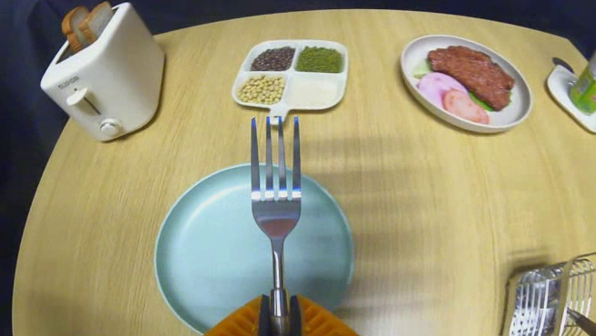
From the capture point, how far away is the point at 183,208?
1.036ft

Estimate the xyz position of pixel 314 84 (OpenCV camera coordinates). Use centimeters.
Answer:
(2.5, -13.6, 41.0)

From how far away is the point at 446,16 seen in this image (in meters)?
0.51

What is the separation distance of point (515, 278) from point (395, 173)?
19.9 centimetres

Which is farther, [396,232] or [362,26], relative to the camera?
[362,26]

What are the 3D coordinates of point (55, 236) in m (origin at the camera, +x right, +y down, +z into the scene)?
(-0.376, 0.119, 0.339)

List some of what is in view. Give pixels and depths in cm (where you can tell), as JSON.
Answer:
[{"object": "round wooden table", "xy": [419, 204], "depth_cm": 31.0}, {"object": "light blue plate", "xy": [210, 258], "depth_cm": 29.6}, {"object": "wire cutlery holder", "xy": [555, 303]}, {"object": "white dish", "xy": [559, 90]}, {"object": "divided tray", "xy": [319, 92], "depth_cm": 40.2}, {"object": "white toaster", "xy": [107, 85], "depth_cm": 32.4}]

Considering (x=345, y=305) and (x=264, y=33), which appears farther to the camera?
(x=264, y=33)

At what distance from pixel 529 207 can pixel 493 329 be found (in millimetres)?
169

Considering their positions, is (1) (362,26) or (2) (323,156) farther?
(1) (362,26)

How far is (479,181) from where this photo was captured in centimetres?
31.0

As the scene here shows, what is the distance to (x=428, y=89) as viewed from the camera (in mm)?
370

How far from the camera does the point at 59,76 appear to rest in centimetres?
27.2

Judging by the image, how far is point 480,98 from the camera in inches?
14.08

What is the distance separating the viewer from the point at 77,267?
30.9 centimetres

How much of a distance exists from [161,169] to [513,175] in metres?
0.46

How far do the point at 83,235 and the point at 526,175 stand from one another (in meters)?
0.61

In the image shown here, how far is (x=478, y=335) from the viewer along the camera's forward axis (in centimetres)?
22.0
